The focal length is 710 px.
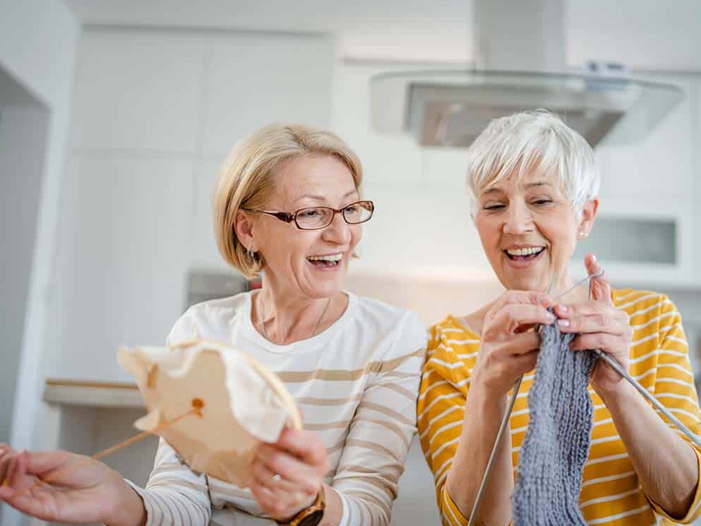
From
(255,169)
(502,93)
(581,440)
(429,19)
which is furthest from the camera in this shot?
(429,19)

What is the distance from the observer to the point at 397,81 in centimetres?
232

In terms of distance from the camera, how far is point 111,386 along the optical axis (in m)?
1.55

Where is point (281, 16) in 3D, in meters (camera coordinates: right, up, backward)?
(-0.32, 1.14, -3.30)

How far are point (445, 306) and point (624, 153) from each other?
46.1 inches

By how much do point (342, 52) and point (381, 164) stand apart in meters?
0.62

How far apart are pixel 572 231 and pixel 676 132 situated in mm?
2785

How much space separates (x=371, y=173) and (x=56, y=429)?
218 centimetres

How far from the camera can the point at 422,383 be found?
43.2 inches

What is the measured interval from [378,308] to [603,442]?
0.39 m

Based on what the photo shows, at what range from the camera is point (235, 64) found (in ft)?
11.3

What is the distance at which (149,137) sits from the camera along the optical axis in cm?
338

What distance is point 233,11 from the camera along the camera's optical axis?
3.28m

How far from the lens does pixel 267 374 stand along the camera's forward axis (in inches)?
21.4

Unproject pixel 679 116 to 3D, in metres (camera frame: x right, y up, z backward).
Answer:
(1.64, 0.73, -3.49)

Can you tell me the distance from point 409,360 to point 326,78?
8.46ft

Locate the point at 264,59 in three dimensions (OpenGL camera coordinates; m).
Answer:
(-0.41, 0.99, -3.45)

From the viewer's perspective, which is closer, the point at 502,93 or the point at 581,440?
the point at 581,440

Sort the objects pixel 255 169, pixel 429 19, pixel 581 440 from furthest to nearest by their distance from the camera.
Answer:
1. pixel 429 19
2. pixel 255 169
3. pixel 581 440

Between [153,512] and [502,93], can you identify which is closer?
[153,512]

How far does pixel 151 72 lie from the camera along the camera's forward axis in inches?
135

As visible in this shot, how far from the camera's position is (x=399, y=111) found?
8.48 feet
